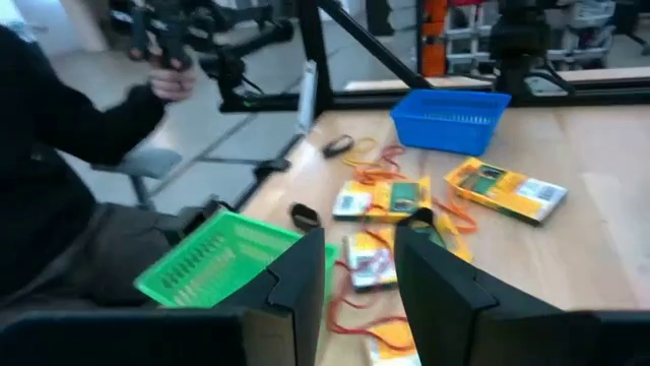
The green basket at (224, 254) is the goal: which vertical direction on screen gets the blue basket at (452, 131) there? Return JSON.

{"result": "down"}

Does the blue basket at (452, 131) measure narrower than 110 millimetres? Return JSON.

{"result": false}

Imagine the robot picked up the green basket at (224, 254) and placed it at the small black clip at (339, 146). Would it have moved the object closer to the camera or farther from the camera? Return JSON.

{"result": "farther"}

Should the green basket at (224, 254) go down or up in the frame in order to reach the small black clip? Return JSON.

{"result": "up"}

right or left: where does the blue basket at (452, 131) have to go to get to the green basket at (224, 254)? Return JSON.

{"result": "left"}

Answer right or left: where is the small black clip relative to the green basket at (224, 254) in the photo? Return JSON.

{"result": "right"}

